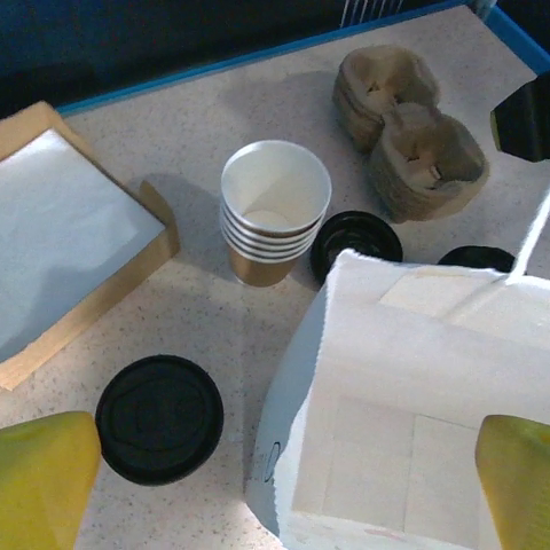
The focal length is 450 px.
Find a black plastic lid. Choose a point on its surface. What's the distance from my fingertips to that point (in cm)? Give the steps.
Where the fingertips would meet: pixel (285, 438), depth ≈ 9.3 cm
Black plastic lid: pixel (160, 407), depth ≈ 30.6 cm
Forward = object depth - fingertip depth = 30.6 - 9.3 = 21.3 cm
Right of the fingertips ≈ -8.3 cm
Down from the fingertips ≈ 5.7 cm
Distance = √(forward² + right² + down²) = √(21.3² + (-8.3)² + 5.7²) = 23.6 cm
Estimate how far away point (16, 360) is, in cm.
36.0
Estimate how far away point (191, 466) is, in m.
0.30
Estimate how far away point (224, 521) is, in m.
0.37
